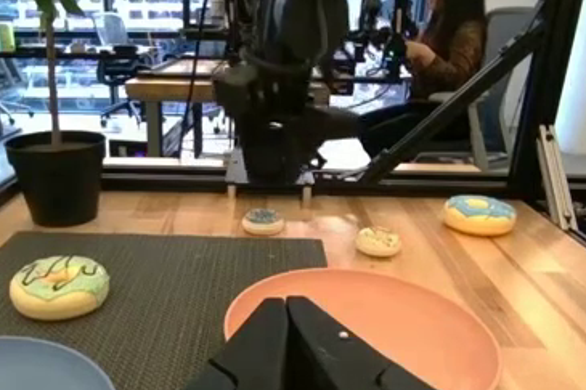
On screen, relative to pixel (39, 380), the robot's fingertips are higher.
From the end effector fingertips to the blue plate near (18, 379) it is 10.8 inches.
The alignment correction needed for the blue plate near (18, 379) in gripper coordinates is 6.0 inches to the left and 5.6 inches down.
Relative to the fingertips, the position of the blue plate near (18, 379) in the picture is lower.
